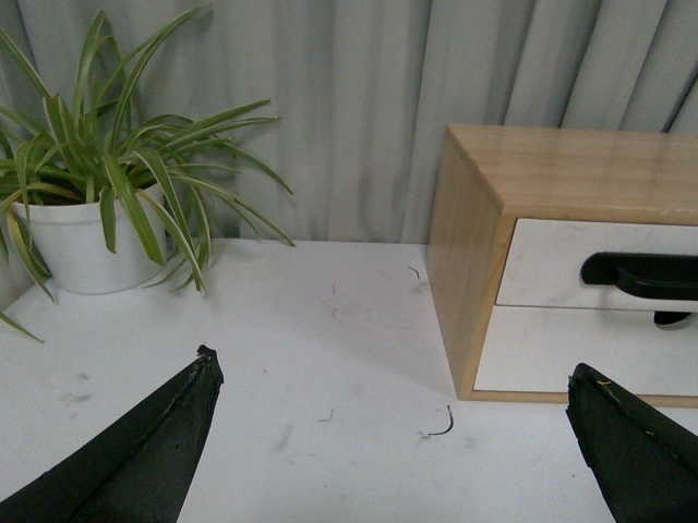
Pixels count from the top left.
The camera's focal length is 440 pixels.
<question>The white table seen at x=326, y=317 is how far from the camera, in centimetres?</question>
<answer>54 cm.</answer>
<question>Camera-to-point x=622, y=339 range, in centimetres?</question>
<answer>38 cm.</answer>
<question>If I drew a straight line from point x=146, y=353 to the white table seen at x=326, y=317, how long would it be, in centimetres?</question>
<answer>21 cm.</answer>
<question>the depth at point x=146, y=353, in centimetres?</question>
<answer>47 cm.</answer>
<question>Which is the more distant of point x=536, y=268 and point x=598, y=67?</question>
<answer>Point x=598, y=67.</answer>
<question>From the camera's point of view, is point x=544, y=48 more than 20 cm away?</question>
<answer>Yes.</answer>
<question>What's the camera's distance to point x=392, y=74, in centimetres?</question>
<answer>55 cm.</answer>
